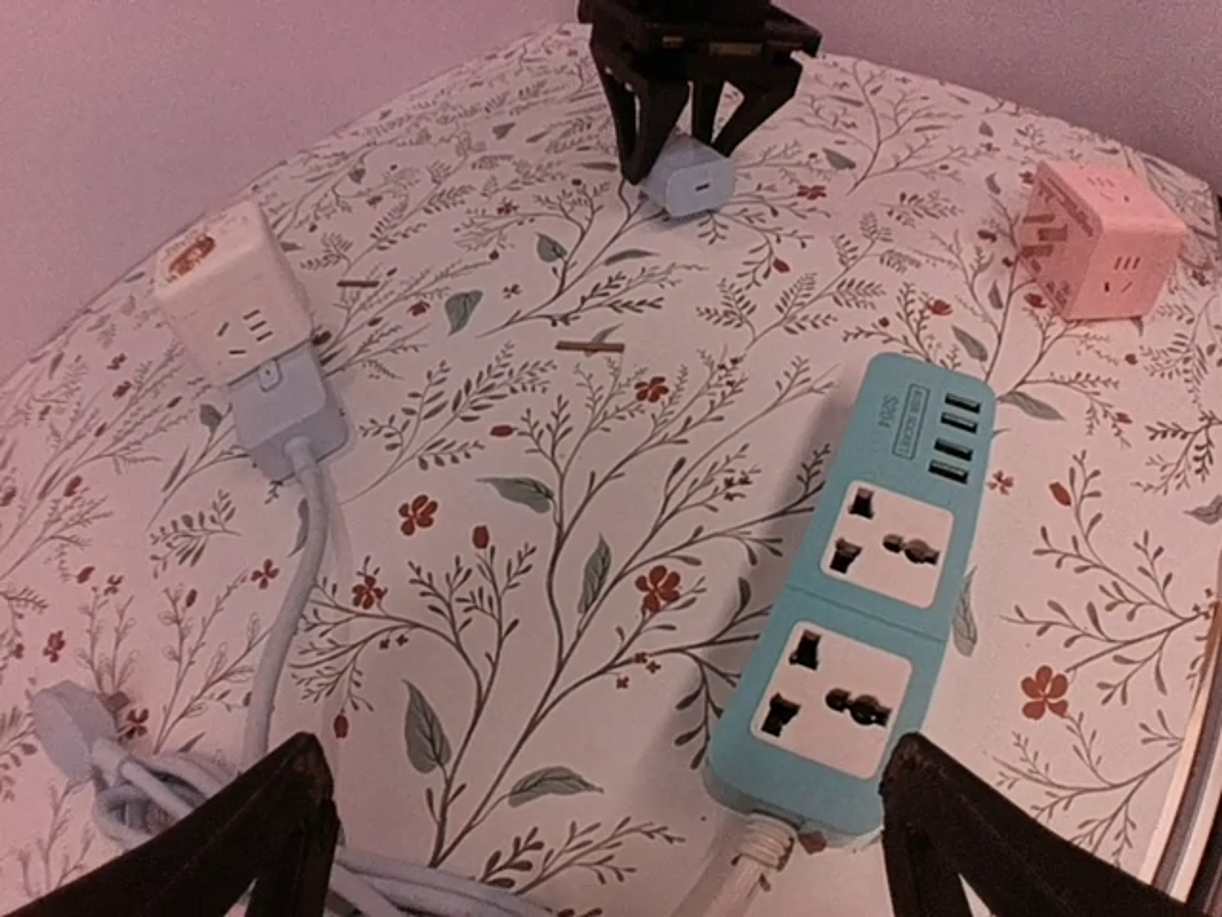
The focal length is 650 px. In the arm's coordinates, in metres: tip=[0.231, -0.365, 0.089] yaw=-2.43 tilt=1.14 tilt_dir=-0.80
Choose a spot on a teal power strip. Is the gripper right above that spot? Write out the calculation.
Teal power strip: at (869, 593)
Spot straight below the gripper: (647, 839)
Error right in the picture ≈ 0.064 m
Error up in the picture ≈ 0.056 m
Picture right, in the arm's axes = (cos(yaw), sin(yaw)) = (cos(-2.43), sin(-2.43)) = (-0.757, -0.653)
Picture up, in the arm's axes = (-sin(yaw), cos(yaw)) = (0.653, -0.757)
Move = error right × picture right + error up × picture up = 0.064 × (-0.757, -0.653) + 0.056 × (0.653, -0.757) = (-0.012, -0.084) m
New position = tip + move = (0.231, -0.365) + (-0.012, -0.084) = (0.219, -0.449) m
Length of the move = √((-0.012)² + (-0.084)²) = 0.085 m
Lined up (within 0.02 m)? 0.085 ≥ 0.02, so no
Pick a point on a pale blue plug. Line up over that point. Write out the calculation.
Pale blue plug: at (688, 188)
Spot straight below the gripper: (647, 839)
Error right in the picture ≈ 0.034 m
Error up in the picture ≈ 0.280 m
Picture right, in the arm's axes = (cos(yaw), sin(yaw)) = (cos(-2.43), sin(-2.43)) = (-0.757, -0.653)
Picture up, in the arm's axes = (-sin(yaw), cos(yaw)) = (0.653, -0.757)
Move = error right × picture right + error up × picture up = 0.034 × (-0.757, -0.653) + 0.280 × (0.653, -0.757) = (0.157, -0.234) m
New position = tip + move = (0.231, -0.365) + (0.157, -0.234) = (0.388, -0.599) m
Length of the move = √(0.157² + (-0.234)²) = 0.282 m
Lined up before the move (within 0.02 m)? 0.282 ≥ 0.02, so no
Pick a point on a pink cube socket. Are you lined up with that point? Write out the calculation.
Pink cube socket: at (1102, 234)
Spot straight below the gripper: (647, 839)
Error right in the picture ≈ 0.213 m
Error up in the picture ≈ 0.191 m
Picture right, in the arm's axes = (cos(yaw), sin(yaw)) = (cos(-2.43), sin(-2.43)) = (-0.757, -0.653)
Picture up, in the arm's axes = (-sin(yaw), cos(yaw)) = (0.653, -0.757)
Move = error right × picture right + error up × picture up = 0.213 × (-0.757, -0.653) + 0.191 × (0.653, -0.757) = (-0.037, -0.284) m
New position = tip + move = (0.231, -0.365) + (-0.037, -0.284) = (0.194, -0.649) m
Length of the move = √((-0.037)² + (-0.284)²) = 0.286 m
Lined up (within 0.02 m)? 0.286 ≥ 0.02, so no
